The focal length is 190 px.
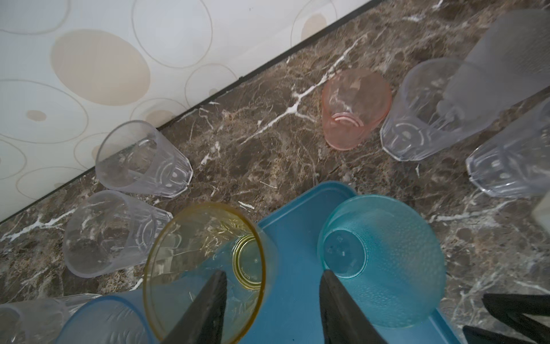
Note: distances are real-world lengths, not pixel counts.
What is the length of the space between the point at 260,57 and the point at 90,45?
0.803 ft

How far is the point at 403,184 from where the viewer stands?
0.836 feet

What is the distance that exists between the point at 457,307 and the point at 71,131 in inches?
22.30

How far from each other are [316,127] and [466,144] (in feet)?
0.645

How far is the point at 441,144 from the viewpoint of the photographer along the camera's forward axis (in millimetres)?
206

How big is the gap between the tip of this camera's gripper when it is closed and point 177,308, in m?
0.082

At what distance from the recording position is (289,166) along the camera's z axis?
11.29 inches

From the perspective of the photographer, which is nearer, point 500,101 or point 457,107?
point 500,101

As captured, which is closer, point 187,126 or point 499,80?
point 499,80

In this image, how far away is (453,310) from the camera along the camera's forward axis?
0.687 feet

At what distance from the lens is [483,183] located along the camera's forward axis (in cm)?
23.5

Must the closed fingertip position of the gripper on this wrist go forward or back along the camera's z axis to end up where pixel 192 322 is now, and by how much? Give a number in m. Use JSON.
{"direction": "back", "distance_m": 0.030}

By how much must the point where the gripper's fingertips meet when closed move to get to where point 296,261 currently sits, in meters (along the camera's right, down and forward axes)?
(0.030, 0.054, 0.149)

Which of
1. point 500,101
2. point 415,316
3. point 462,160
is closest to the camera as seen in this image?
point 415,316

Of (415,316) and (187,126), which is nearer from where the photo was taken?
(415,316)

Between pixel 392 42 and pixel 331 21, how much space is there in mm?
125

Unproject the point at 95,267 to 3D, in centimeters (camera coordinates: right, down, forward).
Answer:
(-19.4, 9.7, 21.0)

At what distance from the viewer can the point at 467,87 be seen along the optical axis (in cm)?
20.4

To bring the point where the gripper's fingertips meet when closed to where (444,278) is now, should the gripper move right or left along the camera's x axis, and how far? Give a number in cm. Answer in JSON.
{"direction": "right", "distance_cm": 10.9}

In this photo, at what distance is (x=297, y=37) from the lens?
369 mm

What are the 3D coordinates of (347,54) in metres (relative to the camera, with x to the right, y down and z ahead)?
(0.128, -0.187, 0.328)

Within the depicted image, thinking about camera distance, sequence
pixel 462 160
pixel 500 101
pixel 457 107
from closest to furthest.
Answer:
pixel 500 101 < pixel 457 107 < pixel 462 160

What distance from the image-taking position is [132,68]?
0.926 feet

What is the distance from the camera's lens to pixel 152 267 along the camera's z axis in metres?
0.130

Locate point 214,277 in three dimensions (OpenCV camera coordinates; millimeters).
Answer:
(-26, 44, 86)

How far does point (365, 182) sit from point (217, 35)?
0.305 metres

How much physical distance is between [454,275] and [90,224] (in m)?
0.426
